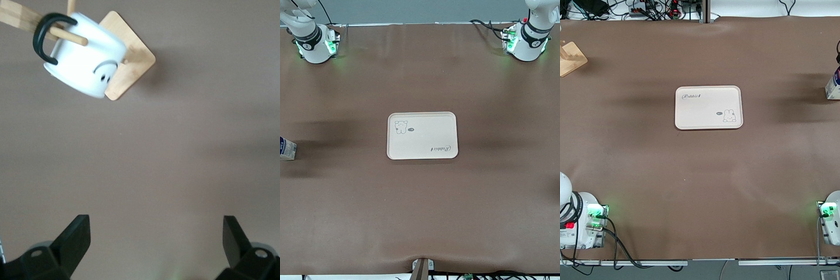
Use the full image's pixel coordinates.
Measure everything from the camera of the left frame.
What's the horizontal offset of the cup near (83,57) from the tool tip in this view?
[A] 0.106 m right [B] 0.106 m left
[B]
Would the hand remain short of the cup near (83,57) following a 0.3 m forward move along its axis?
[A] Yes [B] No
[B]
